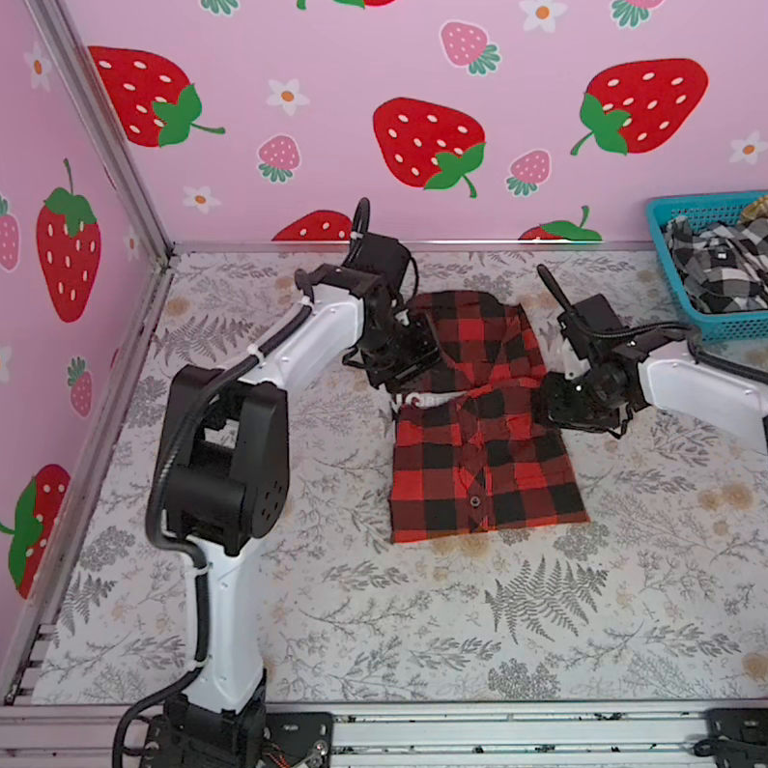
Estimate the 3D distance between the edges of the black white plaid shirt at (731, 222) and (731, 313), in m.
0.18
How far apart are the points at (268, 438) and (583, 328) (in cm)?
39.3
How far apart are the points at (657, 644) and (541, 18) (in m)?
0.81
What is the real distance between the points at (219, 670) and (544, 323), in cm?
68.5
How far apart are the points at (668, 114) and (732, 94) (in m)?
0.10
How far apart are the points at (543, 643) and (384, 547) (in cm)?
22.6
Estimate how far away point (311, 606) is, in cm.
85.5
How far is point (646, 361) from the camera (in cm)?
70.8
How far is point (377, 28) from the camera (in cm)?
95.6
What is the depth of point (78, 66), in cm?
96.9
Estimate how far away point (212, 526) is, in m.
0.57
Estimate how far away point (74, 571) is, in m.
0.89
